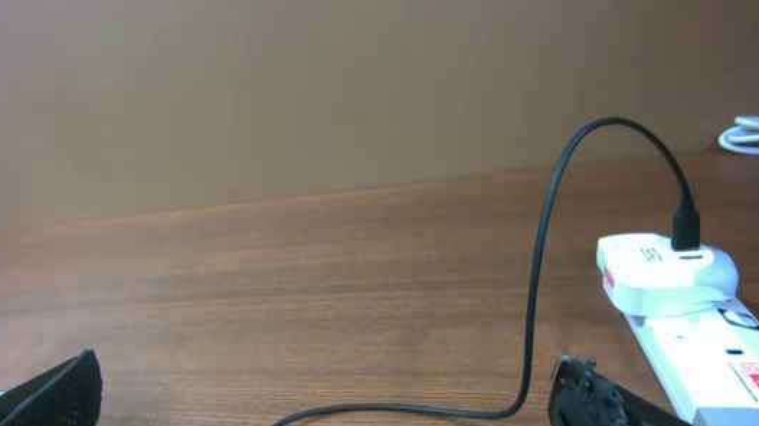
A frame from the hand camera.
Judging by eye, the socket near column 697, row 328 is 28.4cm from the camera.
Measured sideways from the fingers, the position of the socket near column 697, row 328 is 22.7cm right.
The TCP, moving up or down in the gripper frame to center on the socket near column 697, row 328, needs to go 11.3cm down.
